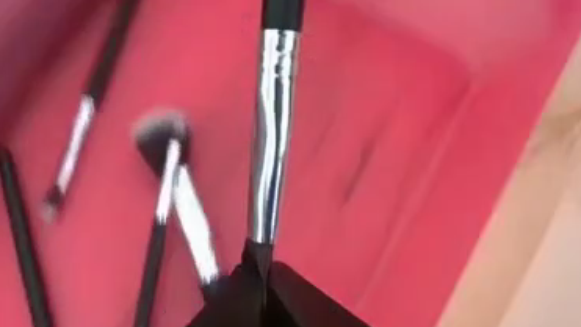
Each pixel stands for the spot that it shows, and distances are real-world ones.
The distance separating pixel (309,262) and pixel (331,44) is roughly 0.101 metres.
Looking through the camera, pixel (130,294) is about 0.201 metres away.
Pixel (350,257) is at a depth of 0.214 metres.
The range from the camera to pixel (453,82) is 0.242 metres.
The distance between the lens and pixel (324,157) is 0.226 metres.
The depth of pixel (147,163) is 0.214 metres.
